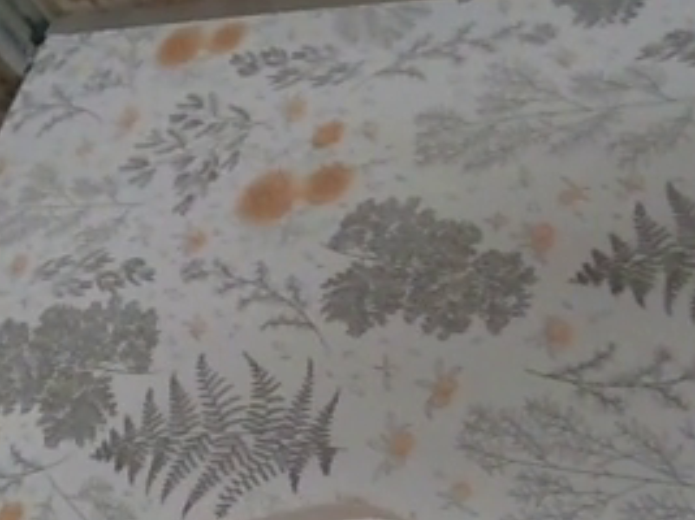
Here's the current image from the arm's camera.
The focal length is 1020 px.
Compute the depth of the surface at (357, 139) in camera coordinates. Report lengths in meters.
0.64m

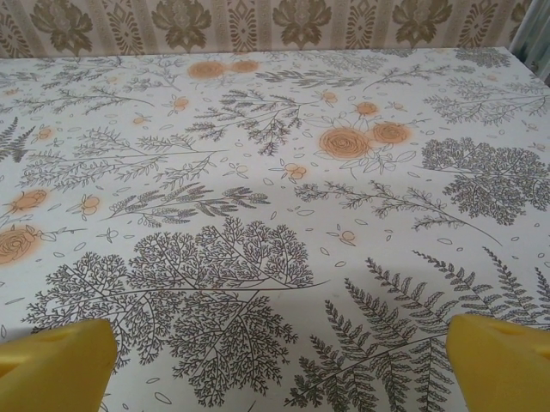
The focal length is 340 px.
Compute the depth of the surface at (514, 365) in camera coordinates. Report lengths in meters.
0.07m

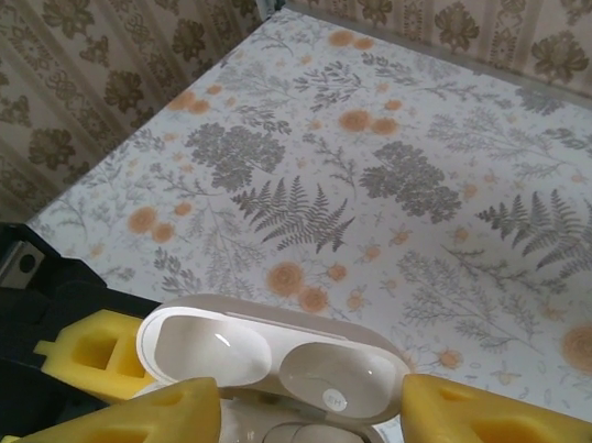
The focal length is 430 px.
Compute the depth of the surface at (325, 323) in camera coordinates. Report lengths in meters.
0.09m

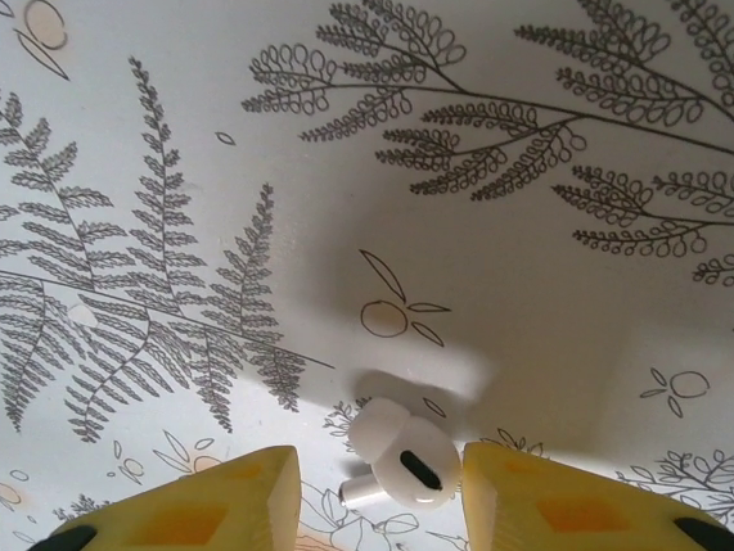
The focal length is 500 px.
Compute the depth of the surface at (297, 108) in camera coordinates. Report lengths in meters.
0.08m

